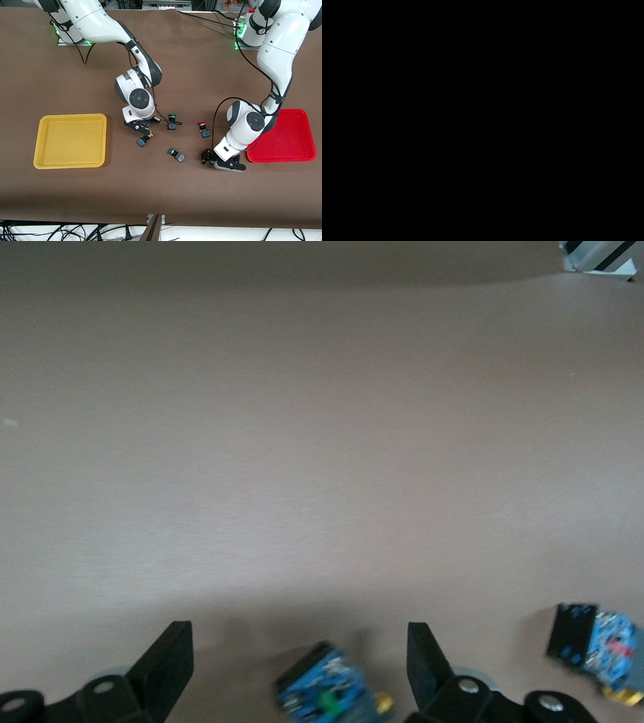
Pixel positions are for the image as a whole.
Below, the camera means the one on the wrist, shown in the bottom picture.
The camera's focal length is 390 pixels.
**What planar move lines the claw up with the red button at (620, 647), no forward motion (metres)? Count left and down as positive.**
-0.166, 0.027

**From this vantage point, how far off is the red button at (620, 647) (metres)?**
0.205

